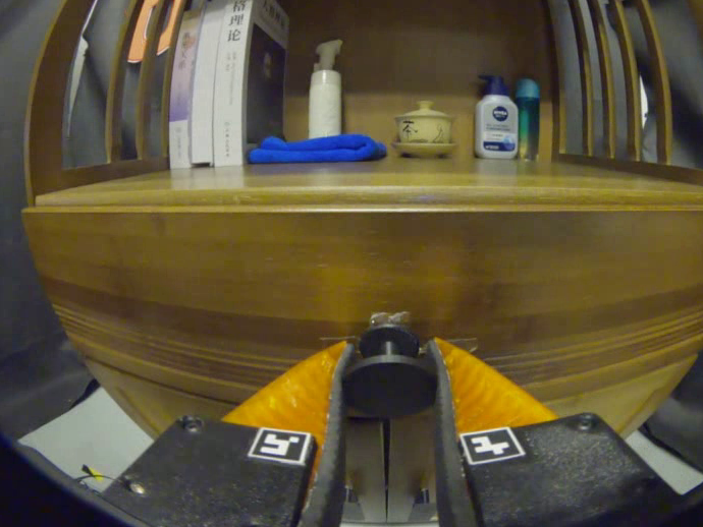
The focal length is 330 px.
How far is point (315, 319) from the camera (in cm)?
14.0
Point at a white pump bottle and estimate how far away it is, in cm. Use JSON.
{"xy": [326, 80], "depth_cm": 40.1}
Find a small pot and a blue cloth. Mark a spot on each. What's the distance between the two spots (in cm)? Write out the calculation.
Small pot: pixel (425, 123), depth ≈ 38.7 cm
Blue cloth: pixel (339, 147), depth ≈ 33.2 cm
Difference in the image plane ≈ 10.6 cm
Depth difference = 38.7 - 33.2 = 5.5 cm
Total distance = √(difference in the image plane² + depth difference²) = √(10.6² + 5.5²) = 11.9 cm
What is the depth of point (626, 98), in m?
0.28
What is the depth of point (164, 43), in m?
0.26
